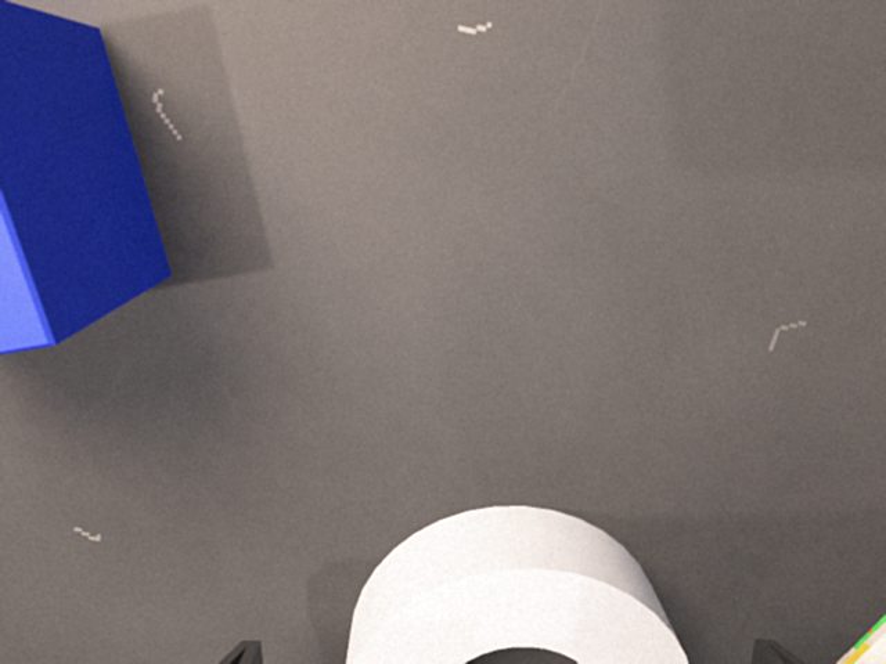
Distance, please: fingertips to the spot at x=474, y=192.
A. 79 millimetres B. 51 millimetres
A.
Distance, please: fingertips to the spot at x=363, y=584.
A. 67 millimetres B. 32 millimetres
B.
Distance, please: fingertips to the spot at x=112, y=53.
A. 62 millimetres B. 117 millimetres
B.
